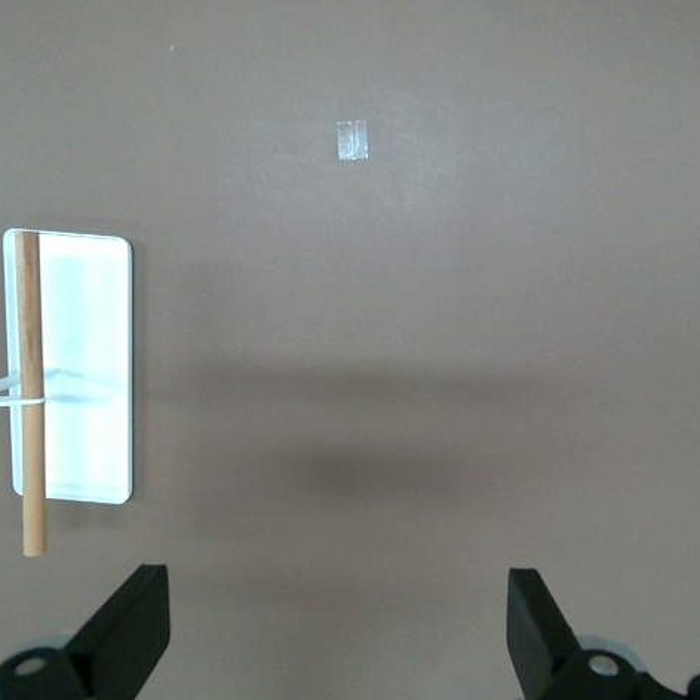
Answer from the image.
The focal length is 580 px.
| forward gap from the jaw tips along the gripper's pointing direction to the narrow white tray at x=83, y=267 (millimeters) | 337 |
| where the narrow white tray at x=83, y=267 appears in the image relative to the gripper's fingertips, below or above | above |
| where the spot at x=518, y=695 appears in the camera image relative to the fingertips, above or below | below |
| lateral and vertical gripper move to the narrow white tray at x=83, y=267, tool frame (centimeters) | 24.2 to the left and 11.4 up |
